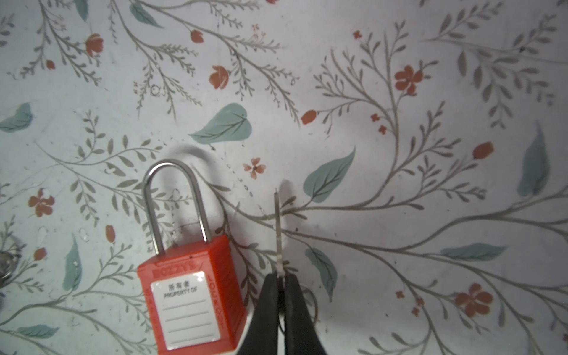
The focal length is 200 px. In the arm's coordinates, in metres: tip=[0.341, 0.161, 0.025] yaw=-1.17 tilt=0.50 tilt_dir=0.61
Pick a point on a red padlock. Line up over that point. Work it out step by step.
Red padlock: at (190, 295)
Going straight down, the gripper lands at: (279, 285)
Offset right in the image ~ -0.040 m
Offset up in the image ~ -0.003 m
Image right, in the arm's axes = (cos(yaw), sin(yaw)) = (cos(-1.17), sin(-1.17)) = (0.390, -0.921)
Image up, in the arm's axes = (-sin(yaw), cos(yaw)) = (0.921, 0.390)
Move = offset right * image right + offset up * image up = -0.040 * (0.390, -0.921) + (-0.003) * (0.921, 0.390) = (-0.018, 0.036) m
Target = tip + move = (0.341, 0.161) + (-0.018, 0.036) = (0.323, 0.197) m
Distance to move = sqrt((-0.018)**2 + 0.036**2) = 0.040 m
Lined up before moving (within 0.02 m)? 0.040 >= 0.02, so no
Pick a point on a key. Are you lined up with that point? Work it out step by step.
Key: at (278, 233)
Going straight down, the gripper lands at: (279, 285)
Offset right in the image ~ -0.001 m
Offset up in the image ~ 0.020 m
Image right, in the arm's axes = (cos(yaw), sin(yaw)) = (cos(-1.17), sin(-1.17)) = (0.390, -0.921)
Image up, in the arm's axes = (-sin(yaw), cos(yaw)) = (0.921, 0.390)
Move = offset right * image right + offset up * image up = -0.001 * (0.390, -0.921) + 0.020 * (0.921, 0.390) = (0.018, 0.009) m
Target = tip + move = (0.341, 0.161) + (0.018, 0.009) = (0.359, 0.170) m
Distance to move = sqrt(0.018**2 + 0.009**2) = 0.02012 m
Lined up (within 0.02 m)? 0.02012 >= 0.02, so no
